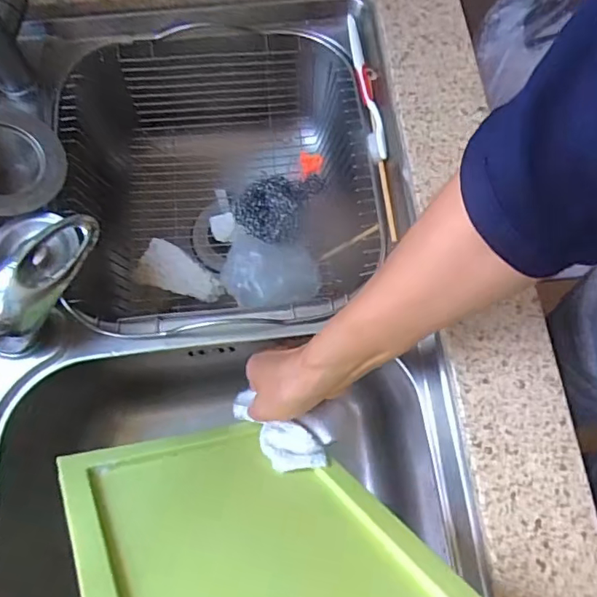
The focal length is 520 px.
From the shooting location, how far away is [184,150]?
67.0cm

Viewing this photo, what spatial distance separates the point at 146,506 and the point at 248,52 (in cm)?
48.2

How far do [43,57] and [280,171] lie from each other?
0.293 metres

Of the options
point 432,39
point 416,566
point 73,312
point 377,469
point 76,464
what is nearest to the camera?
point 416,566

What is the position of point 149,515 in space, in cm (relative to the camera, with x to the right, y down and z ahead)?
(-11.7, 17.0, 41.1)

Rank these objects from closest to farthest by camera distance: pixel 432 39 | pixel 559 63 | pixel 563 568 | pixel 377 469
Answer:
pixel 559 63
pixel 563 568
pixel 432 39
pixel 377 469

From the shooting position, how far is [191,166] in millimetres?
665

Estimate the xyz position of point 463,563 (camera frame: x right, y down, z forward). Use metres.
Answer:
(0.129, 0.208, 0.411)

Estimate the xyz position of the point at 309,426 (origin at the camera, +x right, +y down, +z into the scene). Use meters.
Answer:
(0.010, 0.113, 0.465)

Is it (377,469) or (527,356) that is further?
(377,469)

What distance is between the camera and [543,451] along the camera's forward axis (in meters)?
0.418

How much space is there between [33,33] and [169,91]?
0.148 m

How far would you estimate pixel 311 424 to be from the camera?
0.467m

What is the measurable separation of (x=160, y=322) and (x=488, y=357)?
11.47 inches

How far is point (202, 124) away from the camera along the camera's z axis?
0.667 m

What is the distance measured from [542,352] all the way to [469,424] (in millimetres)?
91

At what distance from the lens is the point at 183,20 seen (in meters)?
0.572

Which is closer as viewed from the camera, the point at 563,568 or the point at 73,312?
the point at 563,568

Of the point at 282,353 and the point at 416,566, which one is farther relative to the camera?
the point at 282,353

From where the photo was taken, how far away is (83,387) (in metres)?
0.588

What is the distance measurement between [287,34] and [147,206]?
258 millimetres

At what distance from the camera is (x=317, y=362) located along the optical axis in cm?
40.2

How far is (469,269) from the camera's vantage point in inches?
12.40
